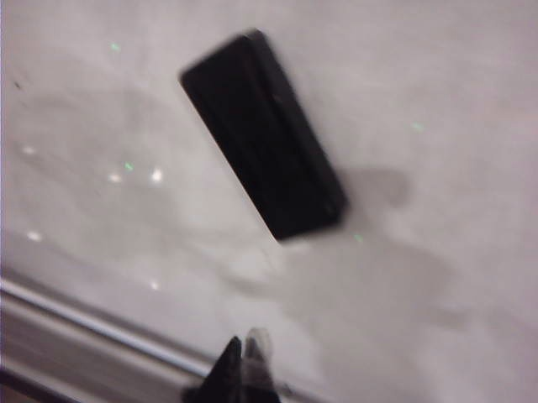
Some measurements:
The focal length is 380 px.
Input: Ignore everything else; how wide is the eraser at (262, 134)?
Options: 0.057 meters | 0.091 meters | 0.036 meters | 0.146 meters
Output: 0.057 meters
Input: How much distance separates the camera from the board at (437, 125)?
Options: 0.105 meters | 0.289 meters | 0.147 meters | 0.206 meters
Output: 0.206 meters
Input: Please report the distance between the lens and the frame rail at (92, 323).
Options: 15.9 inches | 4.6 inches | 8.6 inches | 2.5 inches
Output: 15.9 inches
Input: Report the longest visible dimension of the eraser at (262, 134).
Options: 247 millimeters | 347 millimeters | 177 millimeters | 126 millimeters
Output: 126 millimeters
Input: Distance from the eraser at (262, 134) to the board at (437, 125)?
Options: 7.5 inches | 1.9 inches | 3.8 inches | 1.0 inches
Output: 3.8 inches
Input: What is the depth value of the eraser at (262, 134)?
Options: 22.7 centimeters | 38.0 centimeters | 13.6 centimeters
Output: 22.7 centimeters
